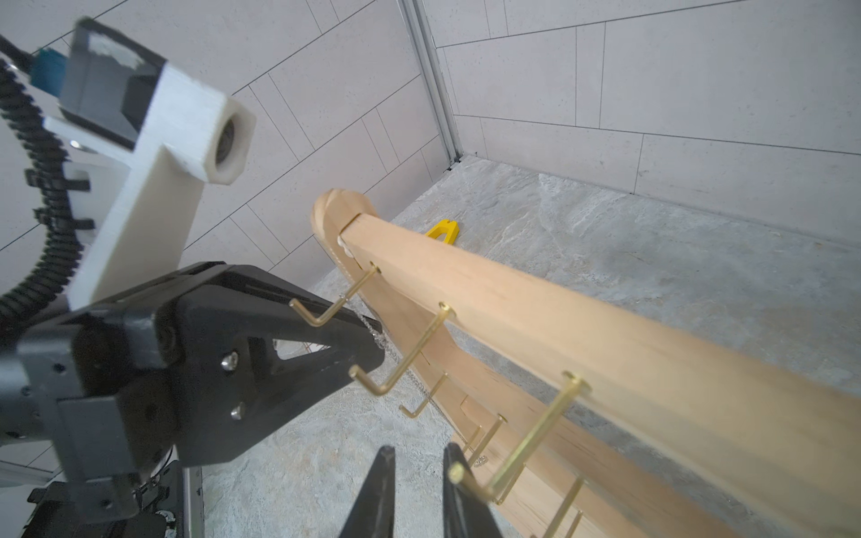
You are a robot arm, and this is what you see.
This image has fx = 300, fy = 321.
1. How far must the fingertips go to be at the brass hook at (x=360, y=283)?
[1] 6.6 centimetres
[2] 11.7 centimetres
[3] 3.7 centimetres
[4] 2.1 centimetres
1
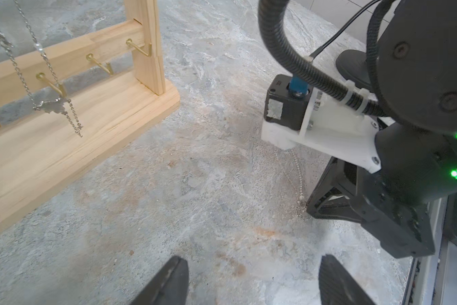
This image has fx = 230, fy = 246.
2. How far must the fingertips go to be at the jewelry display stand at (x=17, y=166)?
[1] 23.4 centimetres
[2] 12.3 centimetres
1
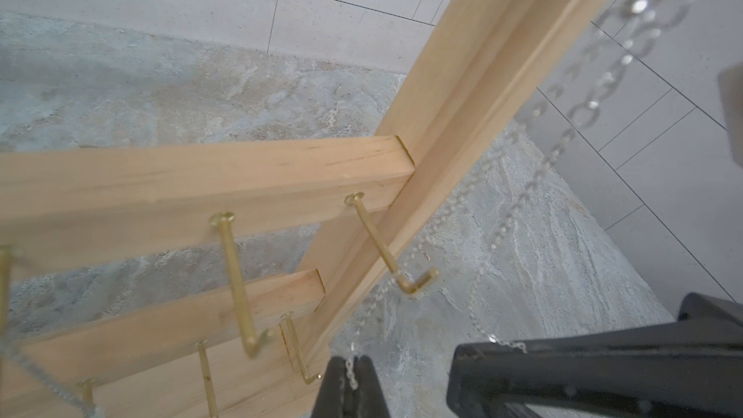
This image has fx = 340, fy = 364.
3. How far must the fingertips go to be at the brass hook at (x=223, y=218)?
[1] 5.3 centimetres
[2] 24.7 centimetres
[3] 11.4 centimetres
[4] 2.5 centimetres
1
